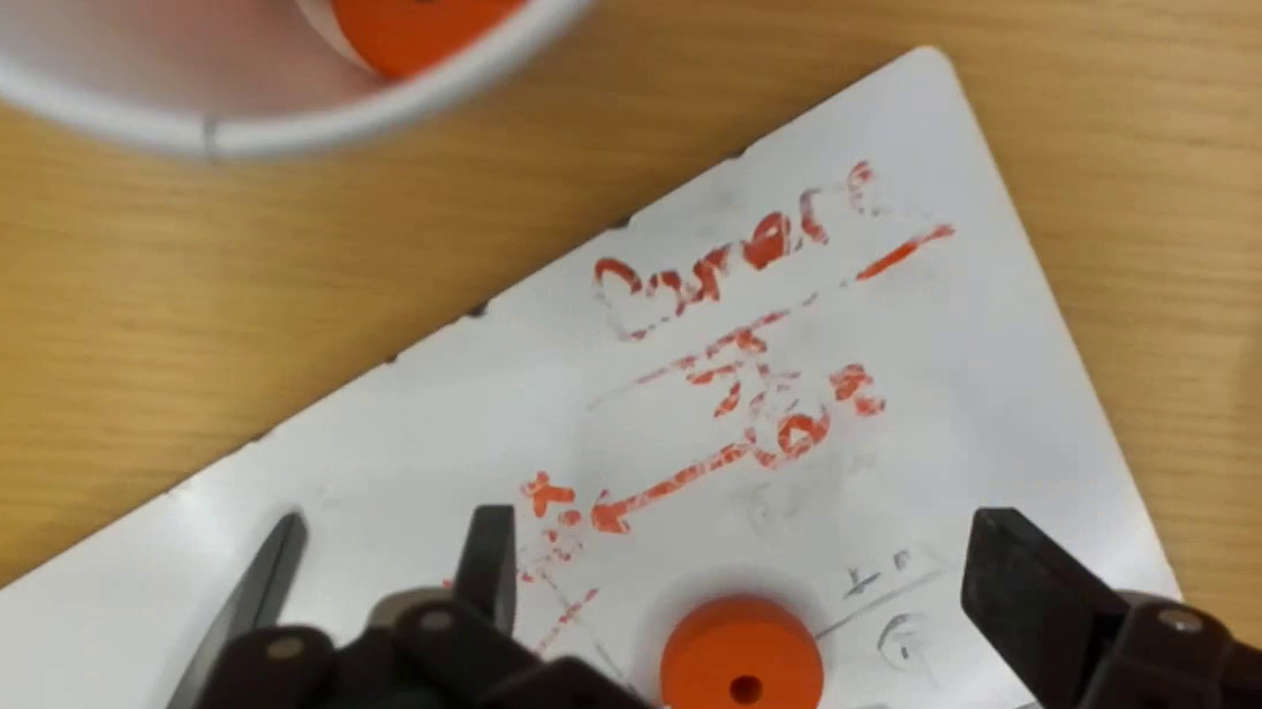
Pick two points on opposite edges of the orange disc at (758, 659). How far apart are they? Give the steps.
True size ≈ 3.6 cm
Opposite edges: (660, 670), (818, 653)
Size in pixels = √((818 - 660)² + (670 - 653)²) = 159 px
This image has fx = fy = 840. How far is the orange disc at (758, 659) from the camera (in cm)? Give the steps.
Depth = focal length · true size / size in pixels = 840 · 3.6 / 159 = 19.0 cm
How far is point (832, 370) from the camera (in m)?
0.181
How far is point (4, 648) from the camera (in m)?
0.202
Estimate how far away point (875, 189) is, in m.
0.171
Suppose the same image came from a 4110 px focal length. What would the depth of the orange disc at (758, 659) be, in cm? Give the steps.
Depth = focal length · true size / size in pixels = 4110 · 3.6 / 159 = 93.1 cm
